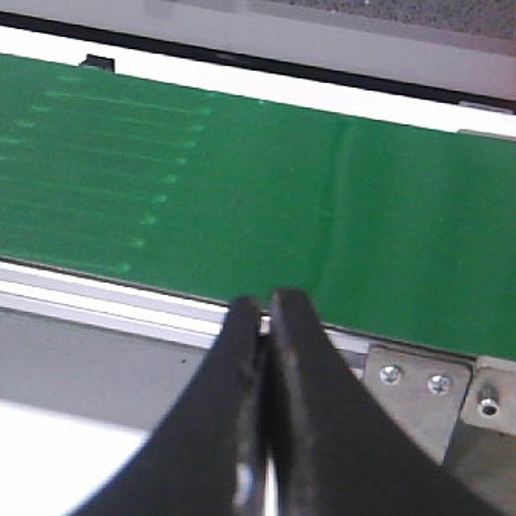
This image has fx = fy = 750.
Operator: need to line the fingers up with the green conveyor belt, which way, left or right?
Robot: For the green conveyor belt, it's right.
Operator: How far must the jaws travel forward to reach the level of the green conveyor belt, in cm?
Robot: 16.7 centimetres from the fingertips.
